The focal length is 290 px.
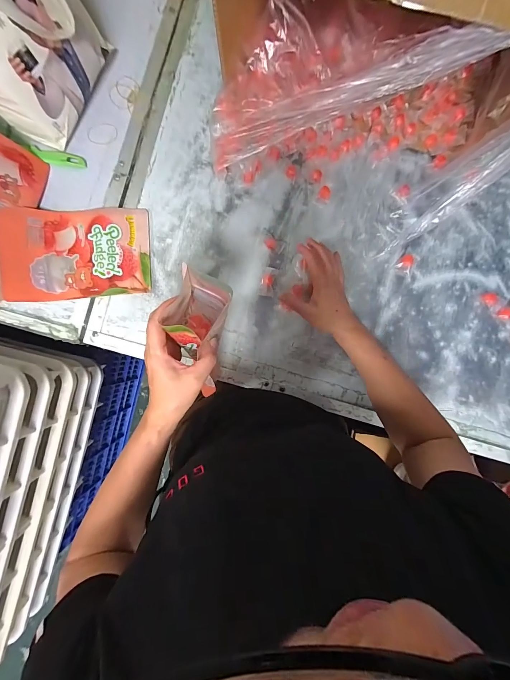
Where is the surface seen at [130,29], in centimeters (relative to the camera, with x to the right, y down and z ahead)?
(-23.4, -58.5, 54.1)

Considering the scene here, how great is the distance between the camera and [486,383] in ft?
1.763

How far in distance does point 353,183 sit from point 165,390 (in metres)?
0.501

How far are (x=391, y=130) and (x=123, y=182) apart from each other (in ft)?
1.655

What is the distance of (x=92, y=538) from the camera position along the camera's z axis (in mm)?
346

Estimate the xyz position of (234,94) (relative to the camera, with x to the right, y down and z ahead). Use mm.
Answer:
(-37, -428, 500)

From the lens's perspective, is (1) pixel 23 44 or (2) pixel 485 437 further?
(2) pixel 485 437

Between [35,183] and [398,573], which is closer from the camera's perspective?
[398,573]

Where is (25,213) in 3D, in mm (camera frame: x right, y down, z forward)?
(-405, -224, 506)

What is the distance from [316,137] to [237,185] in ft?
0.551

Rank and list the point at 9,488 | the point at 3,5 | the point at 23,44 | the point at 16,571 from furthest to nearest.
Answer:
the point at 16,571
the point at 9,488
the point at 23,44
the point at 3,5

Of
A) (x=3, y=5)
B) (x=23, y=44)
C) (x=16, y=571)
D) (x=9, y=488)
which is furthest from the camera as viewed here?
(x=16, y=571)

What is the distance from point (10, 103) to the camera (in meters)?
0.438

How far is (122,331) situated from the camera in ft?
1.770

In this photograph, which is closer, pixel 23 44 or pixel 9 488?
pixel 23 44

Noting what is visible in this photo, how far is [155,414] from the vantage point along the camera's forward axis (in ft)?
1.154

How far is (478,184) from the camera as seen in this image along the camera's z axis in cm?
44.4

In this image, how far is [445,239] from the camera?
542 millimetres

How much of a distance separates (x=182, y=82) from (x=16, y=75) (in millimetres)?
267

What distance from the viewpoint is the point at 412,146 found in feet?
1.762

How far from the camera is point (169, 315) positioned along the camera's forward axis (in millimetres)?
342

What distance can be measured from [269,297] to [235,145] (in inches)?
10.71

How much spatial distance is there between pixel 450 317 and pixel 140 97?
717 mm
